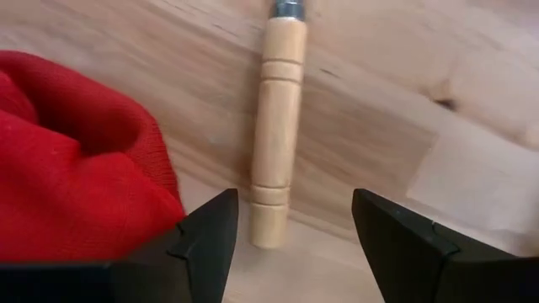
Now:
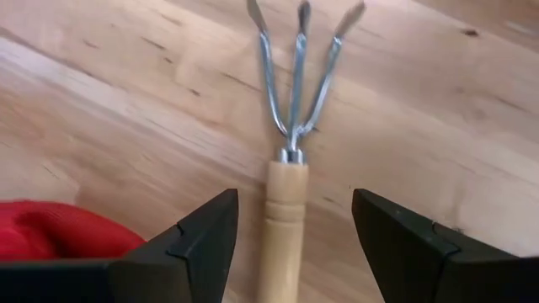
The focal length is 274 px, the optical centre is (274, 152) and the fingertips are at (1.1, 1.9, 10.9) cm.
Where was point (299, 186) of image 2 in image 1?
[296, 43]
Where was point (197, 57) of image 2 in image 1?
out of view
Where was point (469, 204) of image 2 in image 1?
[462, 77]
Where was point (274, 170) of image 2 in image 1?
[270, 29]
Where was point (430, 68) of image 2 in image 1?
out of view
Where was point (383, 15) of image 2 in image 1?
out of view
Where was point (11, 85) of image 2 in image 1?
out of view
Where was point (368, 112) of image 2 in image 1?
out of view
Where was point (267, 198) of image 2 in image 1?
[263, 60]
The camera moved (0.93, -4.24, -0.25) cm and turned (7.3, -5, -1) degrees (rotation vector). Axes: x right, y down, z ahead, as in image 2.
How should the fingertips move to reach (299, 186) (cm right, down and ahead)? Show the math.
In image 1: (296, 43)
Lens distortion: small
With the camera's turn undone = (296, 43) rotated by (-7.3, 5, 1) degrees = (320, 81)
Shift in y = 81 − 186 = -105 px
Pixels from centre = 81 − 152 = -71 px
Depth = (focal length × move down − pixels from centre × move ahead) / shift = (274 × (-4.24) − (-71) × (-0.25)) / (-105) = (-1161.76 − 17.75) / (-105) = -1179.51 / (-105) = 11.2 cm
Right of the camera = (x − centre x) × depth / focal length = (299 − 274) × 11.2 / 274 = 1.0 cm
Down from the camera = (y − centre y) × depth / focal length = (186 − 152) × 11.2 / 274 = 1.4 cm
From the fingertips = (right, down, depth) − fingertips = (1.0, 1.4, 11.2) − (1.1, 1.9, 10.9) = (-0.1, -0.5, 0.3) cm
Between the fingers? yes
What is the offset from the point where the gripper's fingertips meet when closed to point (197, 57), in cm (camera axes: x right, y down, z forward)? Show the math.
In image 1: out of view, so can't triangulate
Estimated depth ≈ 12.8 cm
Right of the camera = (x − centre x) × depth / focal length = (197 − 274) × 12.8 / 274 = -3.6 cm
Down from the camera = (y − centre y) × depth / focal length = (57 − 152) × 12.8 / 274 = -4.4 cm
From the fingertips = (right, down, depth) − fingertips = (-3.6, -4.4, 12.8) − (1.1, 1.9, 10.9) = (-4.7, -6.3, 1.9) cm
Between the fingers? no
